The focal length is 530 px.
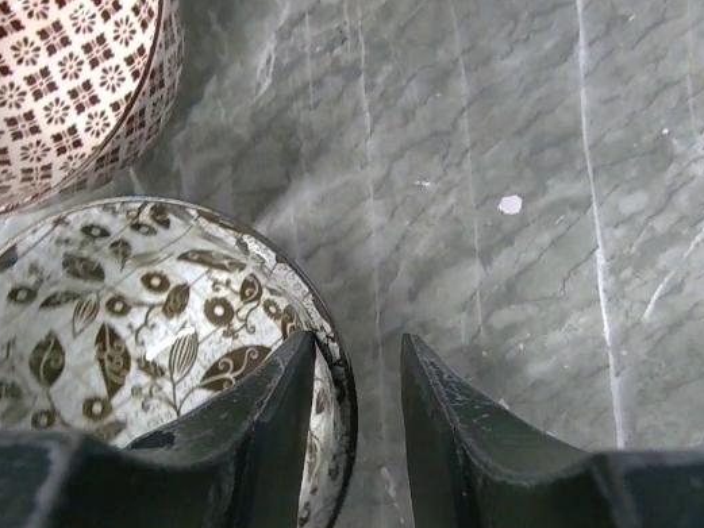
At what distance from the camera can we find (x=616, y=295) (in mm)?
173

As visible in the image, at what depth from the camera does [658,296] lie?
17.1 cm

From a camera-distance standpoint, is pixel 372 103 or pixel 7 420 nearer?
pixel 7 420

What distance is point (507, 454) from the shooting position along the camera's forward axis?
0.076m

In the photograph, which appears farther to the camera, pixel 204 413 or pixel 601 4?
pixel 601 4

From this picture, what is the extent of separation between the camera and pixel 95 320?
0.569 feet

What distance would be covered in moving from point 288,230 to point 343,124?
1.65 inches

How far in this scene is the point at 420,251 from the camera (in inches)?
7.21

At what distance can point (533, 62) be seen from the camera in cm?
18.0

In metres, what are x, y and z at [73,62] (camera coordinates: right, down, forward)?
(-0.100, -0.072, 0.193)

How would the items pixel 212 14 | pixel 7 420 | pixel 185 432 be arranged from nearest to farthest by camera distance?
1. pixel 185 432
2. pixel 7 420
3. pixel 212 14

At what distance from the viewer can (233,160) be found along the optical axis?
0.194 metres

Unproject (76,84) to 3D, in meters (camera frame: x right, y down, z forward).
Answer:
(-0.099, -0.064, 0.193)

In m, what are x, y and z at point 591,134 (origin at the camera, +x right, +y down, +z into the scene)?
(0.080, -0.043, 0.176)

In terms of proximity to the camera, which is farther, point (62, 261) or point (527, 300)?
point (527, 300)

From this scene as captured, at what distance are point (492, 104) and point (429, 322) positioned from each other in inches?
3.05

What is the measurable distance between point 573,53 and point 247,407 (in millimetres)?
157

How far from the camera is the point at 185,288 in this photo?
17.9cm

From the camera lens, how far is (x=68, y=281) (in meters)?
0.161

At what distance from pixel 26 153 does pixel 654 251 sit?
0.218m

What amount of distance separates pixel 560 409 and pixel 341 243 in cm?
9.4

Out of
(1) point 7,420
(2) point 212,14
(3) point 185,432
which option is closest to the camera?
(3) point 185,432

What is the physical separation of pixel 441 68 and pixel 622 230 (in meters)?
0.082
